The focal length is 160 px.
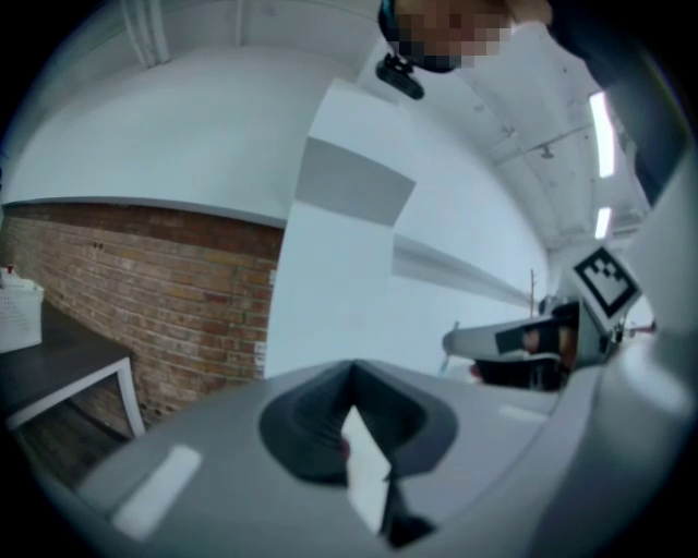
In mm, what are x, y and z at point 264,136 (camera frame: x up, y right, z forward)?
(616, -379, 535)

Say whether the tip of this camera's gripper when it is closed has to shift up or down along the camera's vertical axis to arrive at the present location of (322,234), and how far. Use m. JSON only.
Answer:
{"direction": "up", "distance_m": 0.200}

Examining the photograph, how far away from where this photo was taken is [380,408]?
0.075 meters

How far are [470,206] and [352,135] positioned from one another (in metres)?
1.079

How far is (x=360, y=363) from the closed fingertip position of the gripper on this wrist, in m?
0.011

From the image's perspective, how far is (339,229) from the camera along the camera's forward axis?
0.573 m

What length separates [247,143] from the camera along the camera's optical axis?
507mm

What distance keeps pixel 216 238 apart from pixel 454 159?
5.612 feet

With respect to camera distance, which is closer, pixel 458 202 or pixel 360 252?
pixel 360 252

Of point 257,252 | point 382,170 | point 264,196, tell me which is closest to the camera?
point 382,170

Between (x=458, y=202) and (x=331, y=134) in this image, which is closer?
(x=331, y=134)

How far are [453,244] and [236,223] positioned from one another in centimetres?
112.4

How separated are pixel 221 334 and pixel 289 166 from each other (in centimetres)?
74.2

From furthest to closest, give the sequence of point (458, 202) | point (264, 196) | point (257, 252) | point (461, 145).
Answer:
point (461, 145)
point (458, 202)
point (257, 252)
point (264, 196)

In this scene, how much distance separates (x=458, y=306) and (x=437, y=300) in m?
0.258

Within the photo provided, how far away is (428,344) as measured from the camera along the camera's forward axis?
926 millimetres

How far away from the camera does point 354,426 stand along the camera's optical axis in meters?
0.439

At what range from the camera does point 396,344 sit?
2.751 ft

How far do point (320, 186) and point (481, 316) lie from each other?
5.227ft

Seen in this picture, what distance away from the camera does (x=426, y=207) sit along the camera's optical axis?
808 mm

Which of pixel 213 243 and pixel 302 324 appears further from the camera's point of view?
pixel 213 243

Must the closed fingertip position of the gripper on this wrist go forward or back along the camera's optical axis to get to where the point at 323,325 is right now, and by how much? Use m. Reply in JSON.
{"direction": "forward", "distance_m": 0.411}

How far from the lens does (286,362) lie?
0.467 meters

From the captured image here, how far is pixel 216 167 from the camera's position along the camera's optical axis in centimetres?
45.9

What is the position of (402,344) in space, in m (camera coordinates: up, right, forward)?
(-0.379, 0.289, 0.854)

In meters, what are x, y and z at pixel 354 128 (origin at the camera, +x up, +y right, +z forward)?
(0.522, 0.013, 0.455)

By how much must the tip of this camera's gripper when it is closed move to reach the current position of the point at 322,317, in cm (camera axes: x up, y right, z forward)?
(-7.9, -10.2, 41.3)
